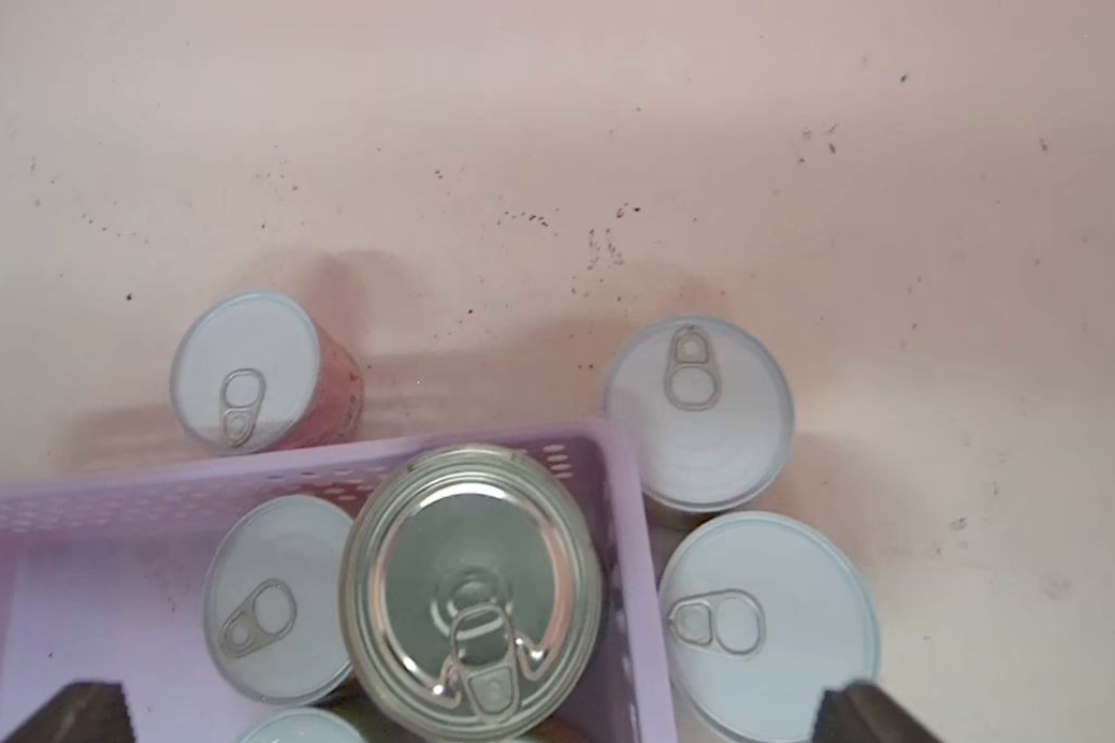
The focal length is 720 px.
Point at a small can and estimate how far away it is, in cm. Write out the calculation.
Pixel: (472, 579)
Edge pixels: (341, 619), (601, 569)
Apparent size = √((601 − 341)² + (619 − 569)²) = 265 px
Actual size ≈ 8.7 cm
Depth = focal length × actual size ÷ apparent size = 720 × 8.7 ÷ 265 = 23.6 cm
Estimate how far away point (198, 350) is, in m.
0.348
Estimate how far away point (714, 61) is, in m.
0.418
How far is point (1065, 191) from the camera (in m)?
0.355
